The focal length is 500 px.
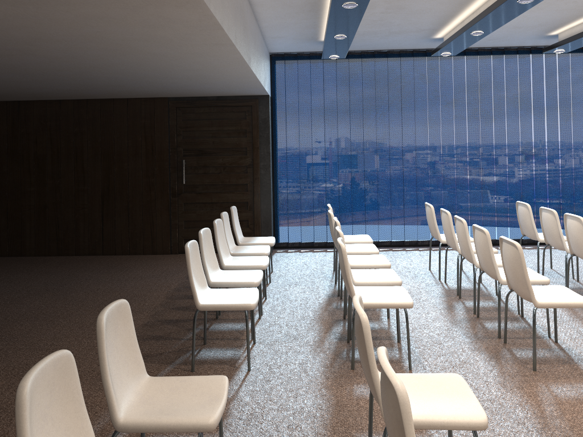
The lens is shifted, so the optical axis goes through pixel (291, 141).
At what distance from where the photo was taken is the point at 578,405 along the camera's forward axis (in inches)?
121

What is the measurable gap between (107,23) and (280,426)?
2.71 metres

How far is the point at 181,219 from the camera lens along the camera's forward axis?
781cm

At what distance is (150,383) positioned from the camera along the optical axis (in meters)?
2.46

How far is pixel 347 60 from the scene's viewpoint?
7.99m

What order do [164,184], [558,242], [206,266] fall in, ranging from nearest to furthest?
[206,266] → [558,242] → [164,184]

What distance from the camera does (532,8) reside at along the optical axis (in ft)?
18.7

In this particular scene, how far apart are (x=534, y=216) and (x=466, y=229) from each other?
3883mm

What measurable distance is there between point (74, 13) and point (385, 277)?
3243mm

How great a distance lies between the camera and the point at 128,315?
2.48 metres

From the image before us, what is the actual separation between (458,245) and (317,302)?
1639 mm

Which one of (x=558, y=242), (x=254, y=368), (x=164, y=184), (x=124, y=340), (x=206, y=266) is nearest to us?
(x=124, y=340)

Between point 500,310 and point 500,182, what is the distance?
4.10 metres

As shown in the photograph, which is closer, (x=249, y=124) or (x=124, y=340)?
(x=124, y=340)

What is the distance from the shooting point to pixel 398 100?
796cm

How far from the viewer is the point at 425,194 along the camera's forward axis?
7.92 meters

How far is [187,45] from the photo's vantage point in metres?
4.01

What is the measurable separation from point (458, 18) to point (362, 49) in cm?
203

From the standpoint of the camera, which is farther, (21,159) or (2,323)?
(21,159)

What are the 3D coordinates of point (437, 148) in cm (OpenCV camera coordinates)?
(232, 12, 792)

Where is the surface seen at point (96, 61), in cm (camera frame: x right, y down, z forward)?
(-181, -74, 462)

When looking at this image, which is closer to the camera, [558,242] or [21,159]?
[558,242]

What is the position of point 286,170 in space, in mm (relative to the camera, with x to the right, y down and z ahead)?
(-78, 464, 8002)
